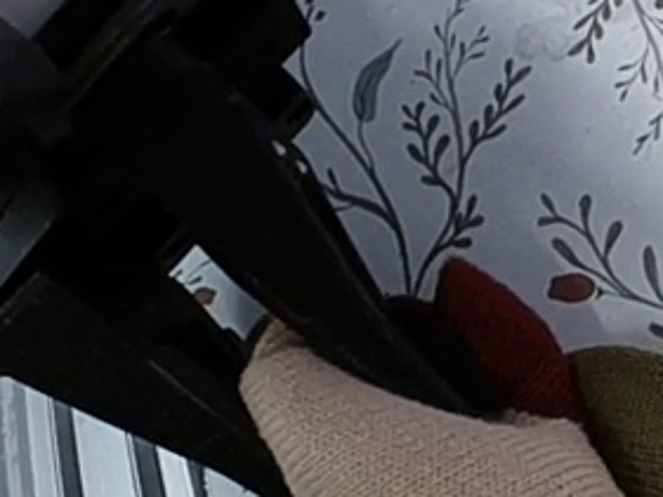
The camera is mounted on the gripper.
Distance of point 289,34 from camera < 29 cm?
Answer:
yes
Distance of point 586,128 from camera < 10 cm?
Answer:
no
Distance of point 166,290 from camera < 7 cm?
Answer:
no
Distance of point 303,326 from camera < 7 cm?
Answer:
no
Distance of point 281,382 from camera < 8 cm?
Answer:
no
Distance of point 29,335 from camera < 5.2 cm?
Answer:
no
